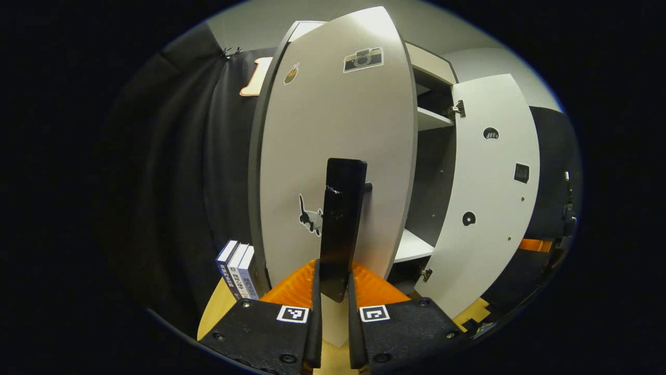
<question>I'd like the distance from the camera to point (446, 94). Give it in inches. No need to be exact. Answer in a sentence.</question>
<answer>Seen from the camera, point (446, 94) lies at a depth of 12 in.</answer>
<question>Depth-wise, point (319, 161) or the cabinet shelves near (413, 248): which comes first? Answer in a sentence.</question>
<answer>Looking at point (319, 161) and the cabinet shelves near (413, 248), what sits nearer the lens is point (319, 161).</answer>
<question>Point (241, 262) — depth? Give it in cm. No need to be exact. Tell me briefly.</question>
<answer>The range from the camera to point (241, 262) is 32 cm.</answer>
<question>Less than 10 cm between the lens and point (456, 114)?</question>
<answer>Nope</answer>
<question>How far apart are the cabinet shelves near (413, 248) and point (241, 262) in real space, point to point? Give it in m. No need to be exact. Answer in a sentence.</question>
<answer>The Euclidean distance from the cabinet shelves near (413, 248) to point (241, 262) measures 0.46 m.</answer>
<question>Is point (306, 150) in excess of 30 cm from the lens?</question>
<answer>Nope</answer>
